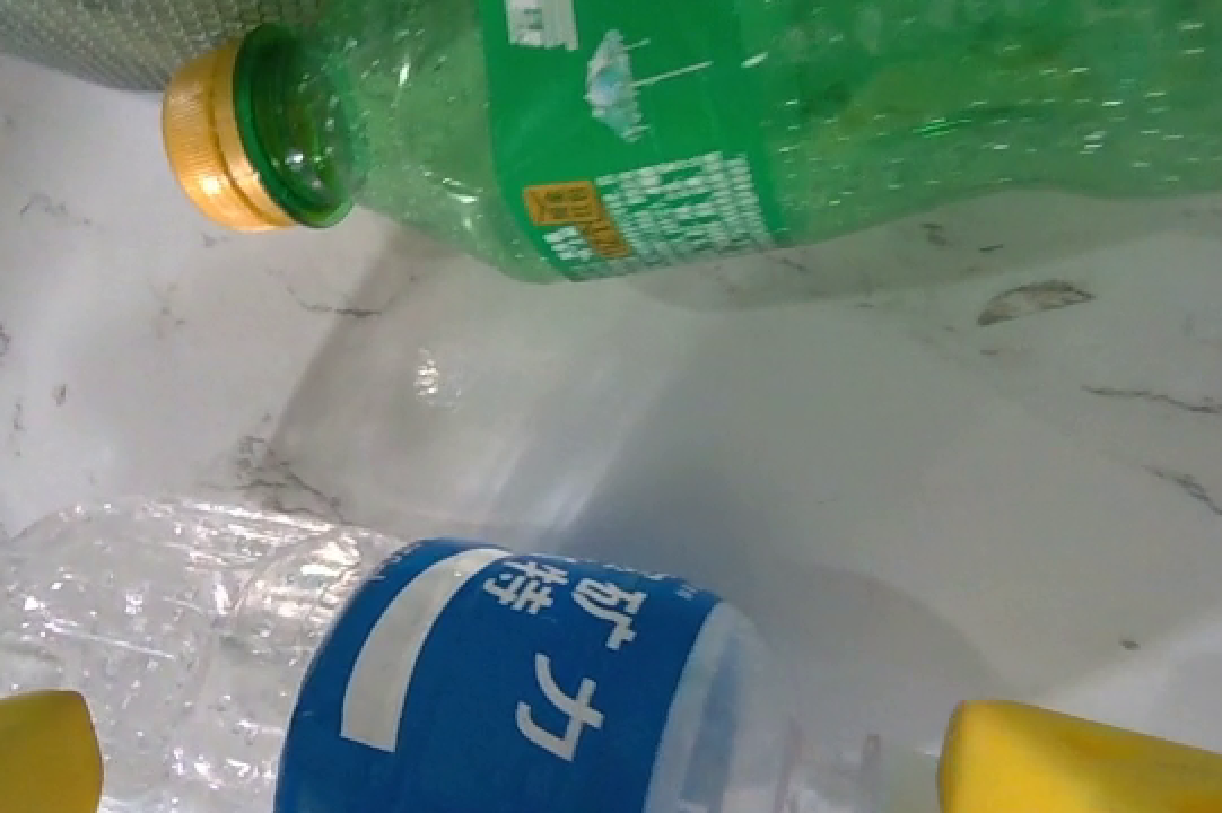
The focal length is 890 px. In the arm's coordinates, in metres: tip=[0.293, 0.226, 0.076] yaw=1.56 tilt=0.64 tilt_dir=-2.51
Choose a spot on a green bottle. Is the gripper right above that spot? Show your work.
Green bottle: pixel (809, 55)
Where the gripper would land: (539, 729)
Offset right in the picture: about 0.030 m
Offset up in the picture: about 0.071 m
Picture right, in the arm's axes = (cos(yaw), sin(yaw)) = (cos(1.56), sin(1.56)) = (0.011, 1.000)
Picture up, in the arm's axes = (-sin(yaw), cos(yaw)) = (-1.000, 0.011)
Move = offset right * picture right + offset up * picture up = 0.030 * (0.011, 1.000) + 0.071 * (-1.000, 0.011) = (-0.071, 0.031) m
Target = tip + move = (0.293, 0.226) + (-0.071, 0.031) = (0.222, 0.257) m
Distance to move = sqrt((-0.071)^2 + 0.031^2) = 0.077 m
Lined up (within 0.02 m)? 0.077 >= 0.02, so no
